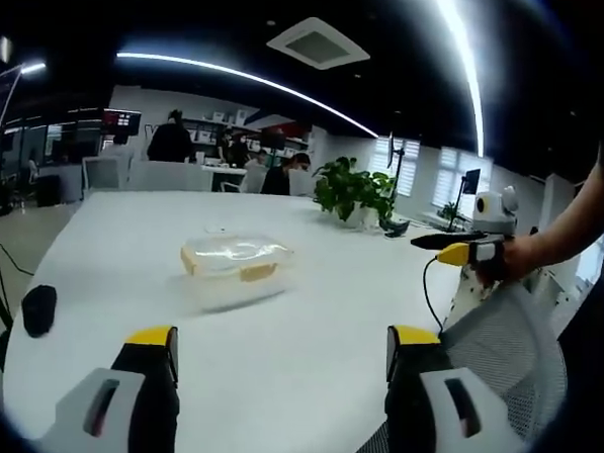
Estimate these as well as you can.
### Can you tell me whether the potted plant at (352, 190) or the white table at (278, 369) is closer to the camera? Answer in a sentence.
In this photo, of the potted plant at (352, 190) and the white table at (278, 369), the one closer to the camera is the white table.

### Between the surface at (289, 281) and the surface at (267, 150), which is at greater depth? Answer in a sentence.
Of the surface at (289, 281) and the surface at (267, 150), the one sitting further away is the surface at (267, 150).

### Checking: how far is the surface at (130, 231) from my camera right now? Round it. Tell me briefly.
The scene depth at the surface at (130, 231) is 43 cm.

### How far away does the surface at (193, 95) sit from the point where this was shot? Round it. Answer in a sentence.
From where the picture was taken, the surface at (193, 95) is about 424 cm away.

